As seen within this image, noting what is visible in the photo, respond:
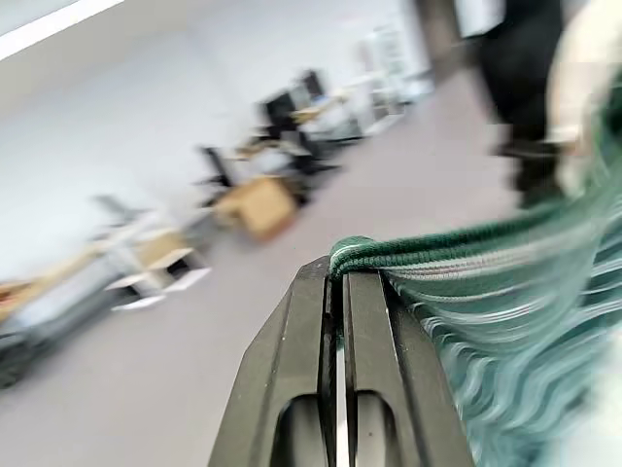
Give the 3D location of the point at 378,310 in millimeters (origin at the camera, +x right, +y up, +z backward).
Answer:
(13, -14, -66)

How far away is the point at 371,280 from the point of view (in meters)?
0.074

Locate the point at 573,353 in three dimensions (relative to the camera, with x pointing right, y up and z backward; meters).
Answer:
(0.164, -0.067, -0.190)

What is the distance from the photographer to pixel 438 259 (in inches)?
2.96

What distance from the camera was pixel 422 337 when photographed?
63mm

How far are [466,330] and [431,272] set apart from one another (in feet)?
0.104

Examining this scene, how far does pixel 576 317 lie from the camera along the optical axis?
0.158m

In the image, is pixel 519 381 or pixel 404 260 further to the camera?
pixel 519 381

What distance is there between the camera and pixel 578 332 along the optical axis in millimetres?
174

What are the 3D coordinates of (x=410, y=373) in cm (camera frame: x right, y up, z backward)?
(1.7, -2.4, -5.7)

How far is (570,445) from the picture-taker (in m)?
0.257

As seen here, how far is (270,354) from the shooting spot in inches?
2.37

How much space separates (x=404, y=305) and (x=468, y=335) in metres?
0.043

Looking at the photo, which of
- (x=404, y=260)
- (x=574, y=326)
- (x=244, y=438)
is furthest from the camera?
(x=574, y=326)

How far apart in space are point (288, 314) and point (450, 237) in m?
0.044

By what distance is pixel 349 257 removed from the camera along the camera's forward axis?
77mm

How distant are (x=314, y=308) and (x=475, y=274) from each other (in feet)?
0.146

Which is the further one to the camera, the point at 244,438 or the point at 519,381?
the point at 519,381

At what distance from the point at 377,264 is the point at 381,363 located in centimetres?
2.7

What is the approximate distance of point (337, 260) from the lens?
7.7 cm

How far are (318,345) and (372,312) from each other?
0.047 feet

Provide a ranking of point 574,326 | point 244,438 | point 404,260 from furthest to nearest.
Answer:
point 574,326 → point 404,260 → point 244,438

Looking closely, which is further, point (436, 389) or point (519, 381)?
point (519, 381)
